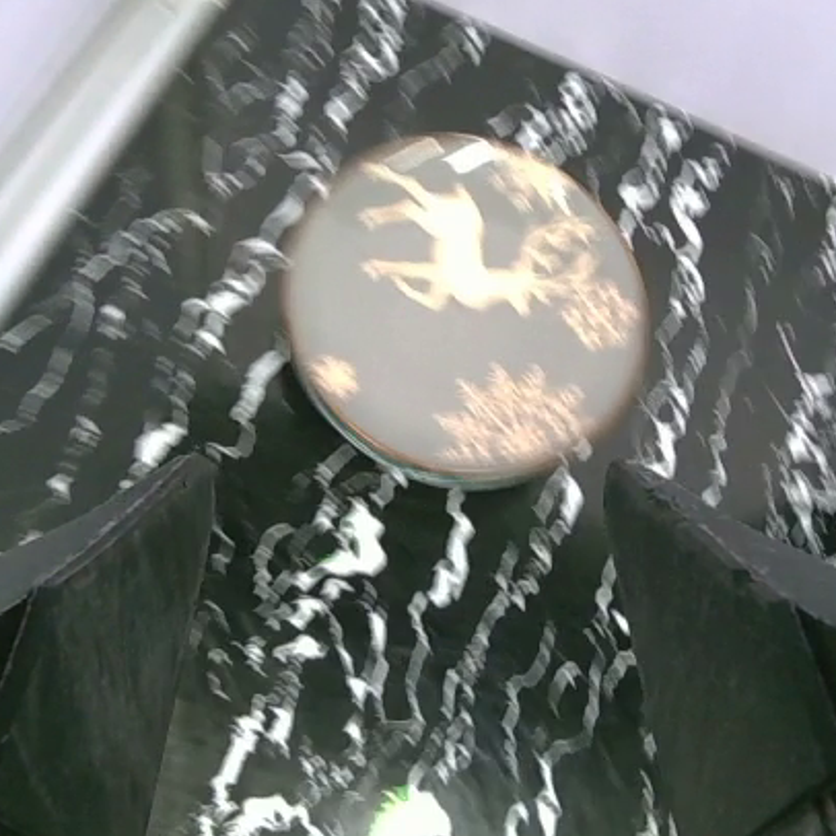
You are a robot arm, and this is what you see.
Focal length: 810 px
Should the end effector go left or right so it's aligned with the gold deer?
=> right
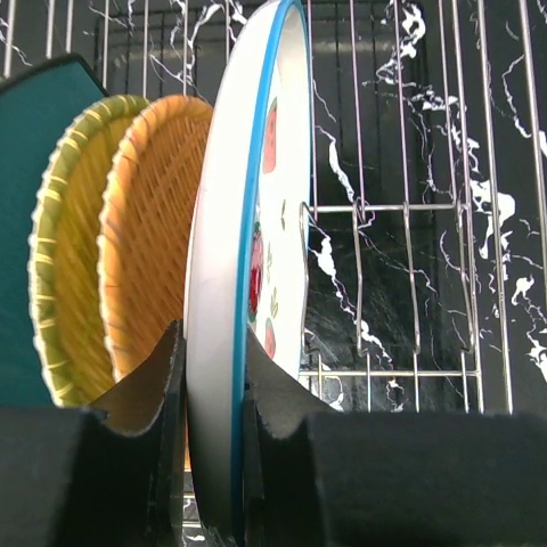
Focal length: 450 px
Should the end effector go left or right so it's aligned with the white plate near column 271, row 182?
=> right
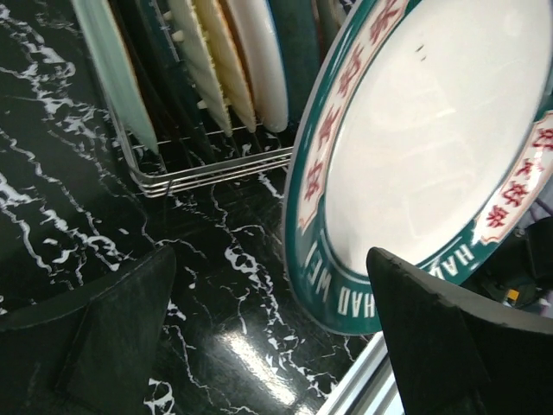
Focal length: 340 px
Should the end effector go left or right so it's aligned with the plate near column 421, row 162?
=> right
